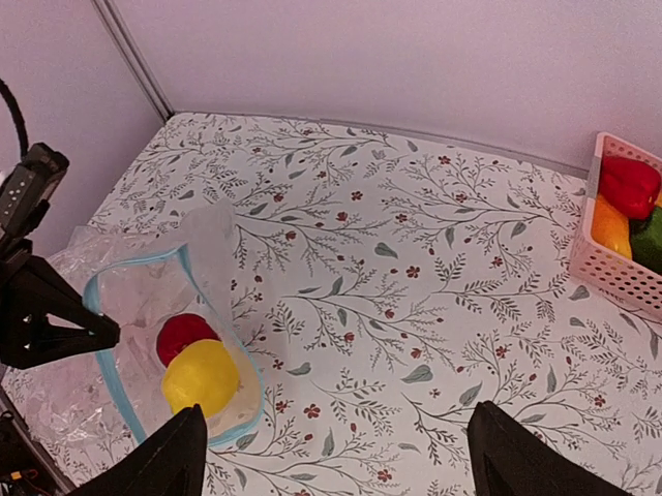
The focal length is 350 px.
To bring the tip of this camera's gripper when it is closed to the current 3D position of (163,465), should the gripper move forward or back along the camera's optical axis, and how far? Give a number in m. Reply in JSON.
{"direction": "back", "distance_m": 0.027}

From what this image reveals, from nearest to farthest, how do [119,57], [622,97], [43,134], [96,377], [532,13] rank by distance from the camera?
[532,13] → [622,97] → [96,377] → [43,134] → [119,57]

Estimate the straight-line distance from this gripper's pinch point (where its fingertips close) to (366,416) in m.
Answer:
0.28

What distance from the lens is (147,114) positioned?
71.6 cm

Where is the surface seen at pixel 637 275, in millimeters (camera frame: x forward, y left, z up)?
(290, -340, -32)

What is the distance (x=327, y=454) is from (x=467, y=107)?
500mm

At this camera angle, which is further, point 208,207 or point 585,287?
point 208,207

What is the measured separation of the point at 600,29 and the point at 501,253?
319mm

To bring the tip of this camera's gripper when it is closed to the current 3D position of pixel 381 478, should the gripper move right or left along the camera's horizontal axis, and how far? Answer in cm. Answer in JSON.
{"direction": "right", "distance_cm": 4.8}

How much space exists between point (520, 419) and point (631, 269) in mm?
204

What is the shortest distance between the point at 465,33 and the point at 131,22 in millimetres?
631

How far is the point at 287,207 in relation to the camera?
19.95 inches

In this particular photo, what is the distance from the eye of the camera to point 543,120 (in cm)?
43.5

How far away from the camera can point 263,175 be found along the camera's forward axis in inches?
21.69

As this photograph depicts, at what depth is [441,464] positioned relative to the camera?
29.9 centimetres

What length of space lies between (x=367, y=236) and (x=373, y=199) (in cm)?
6.1

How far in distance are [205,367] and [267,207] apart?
0.925 ft

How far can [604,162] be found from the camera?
34.9 centimetres

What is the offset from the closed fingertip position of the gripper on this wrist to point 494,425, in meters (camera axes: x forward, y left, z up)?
(-0.016, -0.041, 0.006)

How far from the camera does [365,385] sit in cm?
35.8

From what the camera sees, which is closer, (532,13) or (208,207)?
(532,13)

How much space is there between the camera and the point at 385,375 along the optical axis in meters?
0.36

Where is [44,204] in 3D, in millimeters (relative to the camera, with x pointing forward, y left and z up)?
(162, 173, 25)

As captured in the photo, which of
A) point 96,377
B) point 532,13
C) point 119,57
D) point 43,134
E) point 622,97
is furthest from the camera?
point 119,57

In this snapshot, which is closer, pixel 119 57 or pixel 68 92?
pixel 68 92

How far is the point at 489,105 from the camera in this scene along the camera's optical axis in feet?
1.50

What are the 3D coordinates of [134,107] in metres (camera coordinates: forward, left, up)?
(0.677, 0.451, 0.316)
